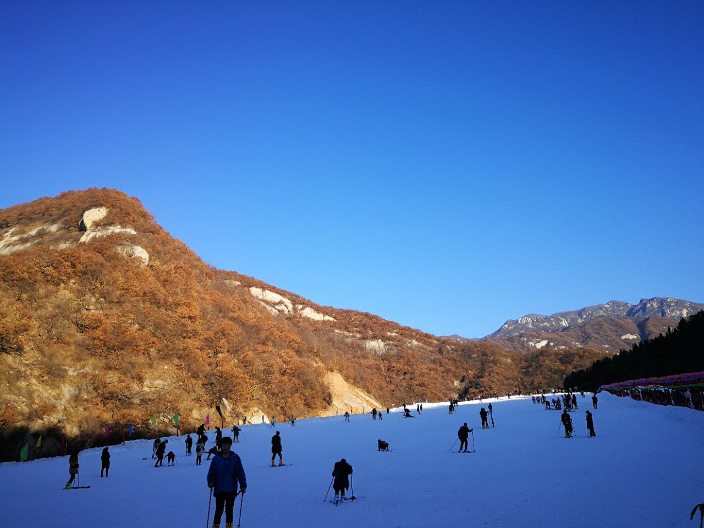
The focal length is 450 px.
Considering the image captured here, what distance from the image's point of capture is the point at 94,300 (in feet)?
141

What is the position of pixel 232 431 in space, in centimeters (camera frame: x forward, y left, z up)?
(3378, 905, -1267)

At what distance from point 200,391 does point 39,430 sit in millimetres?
15965

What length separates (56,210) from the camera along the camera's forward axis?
2564 inches

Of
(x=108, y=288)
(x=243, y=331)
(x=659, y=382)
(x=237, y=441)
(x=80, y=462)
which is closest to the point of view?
(x=80, y=462)

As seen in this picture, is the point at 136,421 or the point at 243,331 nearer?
the point at 136,421

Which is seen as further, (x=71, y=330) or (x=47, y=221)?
(x=47, y=221)

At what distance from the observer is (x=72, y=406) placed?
33.0 meters

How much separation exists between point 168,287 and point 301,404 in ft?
73.1

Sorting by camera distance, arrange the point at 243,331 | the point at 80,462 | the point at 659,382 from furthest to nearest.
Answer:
the point at 243,331 > the point at 659,382 > the point at 80,462

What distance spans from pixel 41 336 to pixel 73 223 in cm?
2785

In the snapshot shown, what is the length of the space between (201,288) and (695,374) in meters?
52.3

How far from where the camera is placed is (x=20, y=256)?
4291 centimetres

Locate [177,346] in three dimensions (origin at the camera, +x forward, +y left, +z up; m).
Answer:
(46.09, 18.03, -8.49)

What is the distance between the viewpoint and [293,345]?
69.5m

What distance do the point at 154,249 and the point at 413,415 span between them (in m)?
37.9

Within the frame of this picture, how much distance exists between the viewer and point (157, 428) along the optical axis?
36250 millimetres

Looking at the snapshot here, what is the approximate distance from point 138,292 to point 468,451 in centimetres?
4003

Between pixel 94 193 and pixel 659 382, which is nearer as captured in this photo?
pixel 659 382

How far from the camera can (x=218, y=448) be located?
757 inches

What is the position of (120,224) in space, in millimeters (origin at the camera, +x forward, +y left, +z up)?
(58844, 30482, 5183)

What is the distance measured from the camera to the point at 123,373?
38375 mm

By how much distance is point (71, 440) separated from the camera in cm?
3073
